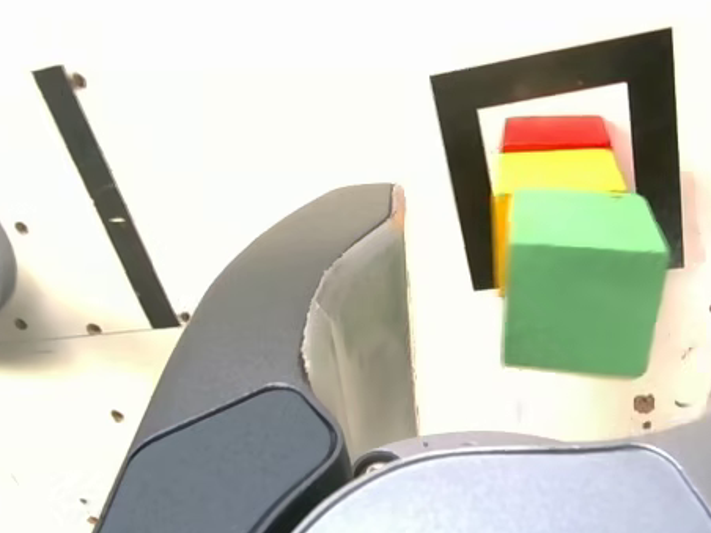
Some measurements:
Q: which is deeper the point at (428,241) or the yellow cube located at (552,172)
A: The point at (428,241) is more distant.
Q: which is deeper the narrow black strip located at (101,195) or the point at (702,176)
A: The narrow black strip located at (101,195) is more distant.
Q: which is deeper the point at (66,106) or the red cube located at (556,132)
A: The point at (66,106) is more distant.
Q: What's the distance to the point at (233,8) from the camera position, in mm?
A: Approximately 265 mm.
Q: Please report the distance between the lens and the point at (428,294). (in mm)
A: The depth is 308 mm.
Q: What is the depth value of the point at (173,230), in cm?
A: Estimated at 32.8 cm.
